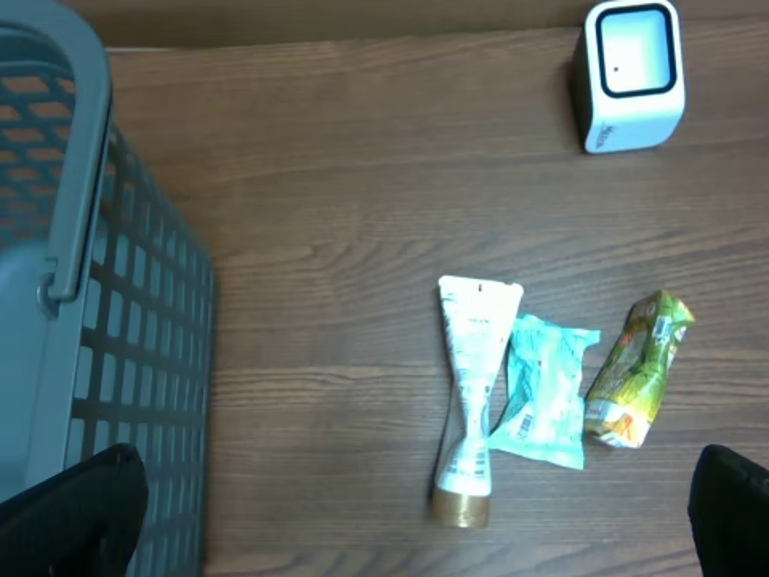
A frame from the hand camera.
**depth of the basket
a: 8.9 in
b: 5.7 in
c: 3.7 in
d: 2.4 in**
a

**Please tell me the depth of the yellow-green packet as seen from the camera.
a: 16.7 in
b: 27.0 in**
a

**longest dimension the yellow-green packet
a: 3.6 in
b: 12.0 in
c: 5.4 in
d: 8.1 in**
c

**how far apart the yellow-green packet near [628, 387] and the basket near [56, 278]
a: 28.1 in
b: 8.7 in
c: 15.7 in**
c

